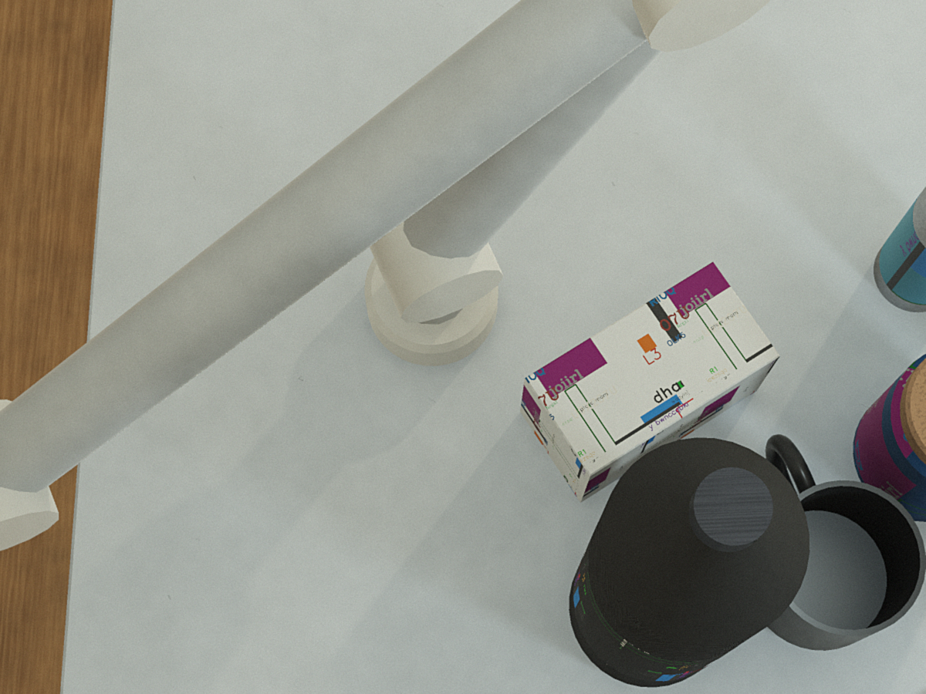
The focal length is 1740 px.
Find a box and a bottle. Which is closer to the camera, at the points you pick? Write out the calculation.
Box: at (647, 380), depth ≈ 91.0 cm
Bottle: at (687, 561), depth ≈ 68.6 cm
Comparison: 68.6 < 91.0
Answer: bottle
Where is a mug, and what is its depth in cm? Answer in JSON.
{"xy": [848, 558], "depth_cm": 95.9}
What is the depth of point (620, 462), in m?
0.916
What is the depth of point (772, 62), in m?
1.043
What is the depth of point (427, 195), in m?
0.741
